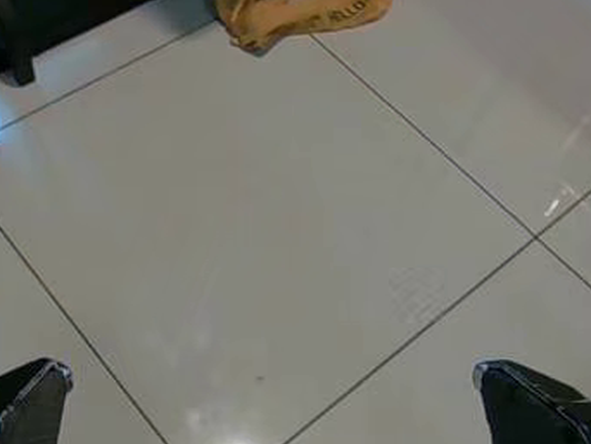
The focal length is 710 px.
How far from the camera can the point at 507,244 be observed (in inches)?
39.00

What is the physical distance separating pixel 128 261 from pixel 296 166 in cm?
27.3

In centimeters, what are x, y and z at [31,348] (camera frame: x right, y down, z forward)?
(-30.3, 14.5, 78.1)

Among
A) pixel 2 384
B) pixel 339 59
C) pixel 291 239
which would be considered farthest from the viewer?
pixel 339 59

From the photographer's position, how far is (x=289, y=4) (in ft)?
3.780

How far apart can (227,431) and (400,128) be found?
52.2cm

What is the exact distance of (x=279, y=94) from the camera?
1.063 metres

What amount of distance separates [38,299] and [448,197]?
0.566 metres

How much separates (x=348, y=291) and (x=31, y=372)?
0.805 metres

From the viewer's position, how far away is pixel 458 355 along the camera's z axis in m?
0.886

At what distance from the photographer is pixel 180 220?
0.910 metres

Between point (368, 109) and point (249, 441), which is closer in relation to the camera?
point (249, 441)

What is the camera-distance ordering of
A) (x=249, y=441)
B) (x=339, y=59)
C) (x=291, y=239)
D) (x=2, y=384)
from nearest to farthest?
1. (x=2, y=384)
2. (x=249, y=441)
3. (x=291, y=239)
4. (x=339, y=59)

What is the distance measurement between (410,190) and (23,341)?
552mm

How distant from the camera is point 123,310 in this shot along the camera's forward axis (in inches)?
32.70

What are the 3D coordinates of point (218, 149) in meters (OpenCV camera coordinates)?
(-0.106, -0.098, 0.983)

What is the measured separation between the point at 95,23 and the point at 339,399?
2.170 ft

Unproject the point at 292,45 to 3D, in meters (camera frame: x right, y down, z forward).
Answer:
(-0.006, -0.268, 1.125)

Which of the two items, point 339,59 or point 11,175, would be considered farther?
point 339,59

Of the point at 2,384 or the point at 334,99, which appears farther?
the point at 334,99

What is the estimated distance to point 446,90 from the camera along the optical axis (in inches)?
44.61

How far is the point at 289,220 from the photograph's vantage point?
94.3cm

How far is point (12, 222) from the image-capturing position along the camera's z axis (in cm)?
86.0
